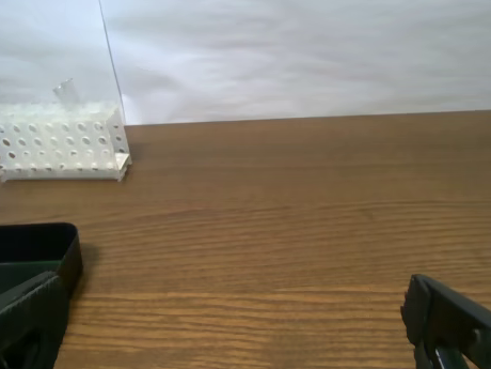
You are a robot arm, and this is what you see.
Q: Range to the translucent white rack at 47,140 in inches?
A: 17.8
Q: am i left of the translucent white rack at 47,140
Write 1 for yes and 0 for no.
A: 0
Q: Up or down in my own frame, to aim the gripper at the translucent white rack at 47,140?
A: down
